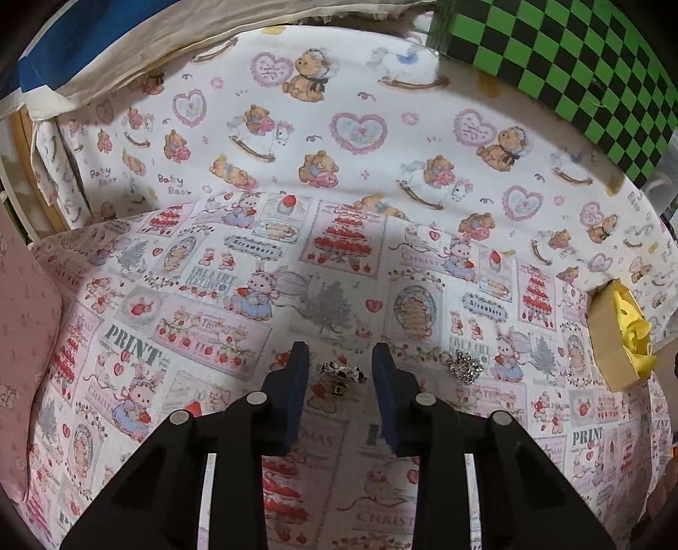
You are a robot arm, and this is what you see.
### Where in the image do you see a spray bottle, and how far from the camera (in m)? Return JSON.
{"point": null, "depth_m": null}

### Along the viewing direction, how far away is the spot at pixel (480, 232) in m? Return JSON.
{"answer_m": 0.187}

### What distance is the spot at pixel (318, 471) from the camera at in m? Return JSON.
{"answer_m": 0.097}

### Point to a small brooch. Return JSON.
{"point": [342, 371]}

